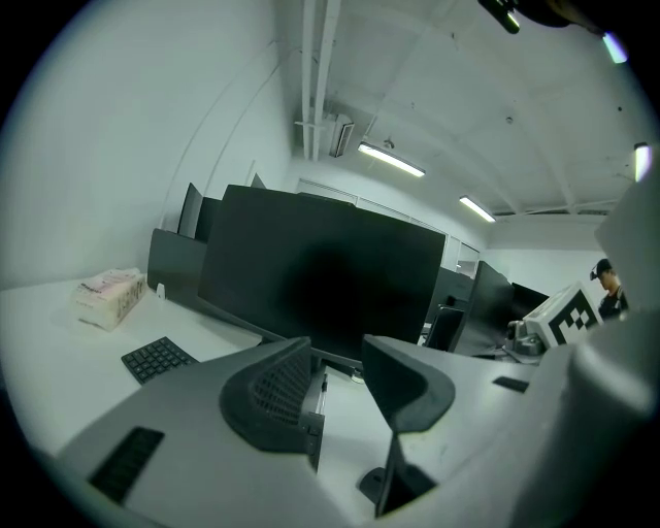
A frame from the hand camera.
Estimate, in the real 3D scene, the distance from pixel (370, 377) to pixel (414, 190). (in feet) -> 12.2
How far does pixel (413, 182) lie from the point of view of this shot? (in feet) -> 9.7
Range to pixel (370, 377)? (in feet) -> 0.3
Between pixel (339, 362) and pixel (442, 217), which is further from where the shot was taken? -> pixel (442, 217)
From the camera, how far is pixel (414, 190)? (in feet) -> 9.7
Pixel (319, 158) nearer to the lens than pixel (345, 349)? Write 1 for yes and 0 for no. -> 0
